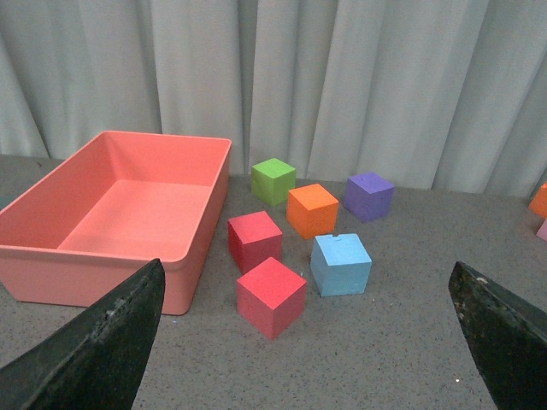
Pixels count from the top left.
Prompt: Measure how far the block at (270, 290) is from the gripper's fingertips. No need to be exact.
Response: Around 296 millimetres to the block at (270, 290).

